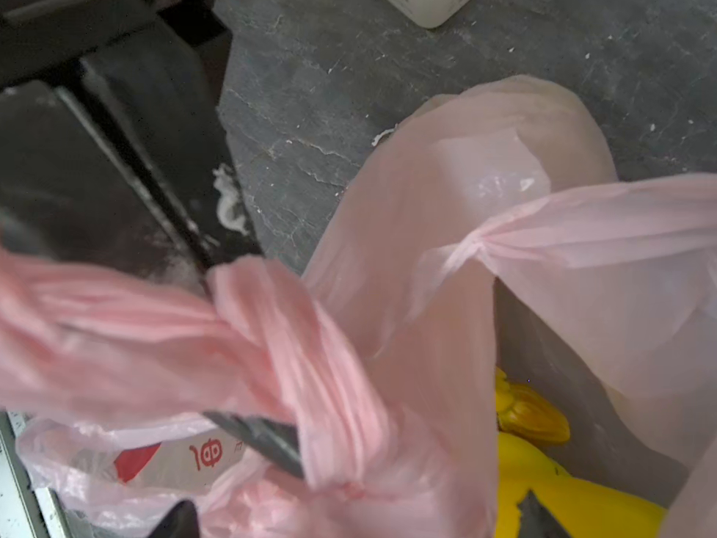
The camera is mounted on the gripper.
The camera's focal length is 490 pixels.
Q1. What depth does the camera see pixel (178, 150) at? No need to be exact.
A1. Its depth is about 8 centimetres.

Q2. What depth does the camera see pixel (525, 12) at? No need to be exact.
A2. Its depth is about 39 centimetres.

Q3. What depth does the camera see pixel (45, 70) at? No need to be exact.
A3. Its depth is about 8 centimetres.

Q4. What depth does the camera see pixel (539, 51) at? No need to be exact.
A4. Its depth is about 38 centimetres.

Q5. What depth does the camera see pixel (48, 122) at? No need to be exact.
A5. Its depth is about 7 centimetres.

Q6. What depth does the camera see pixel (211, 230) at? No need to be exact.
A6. Its depth is about 8 centimetres.

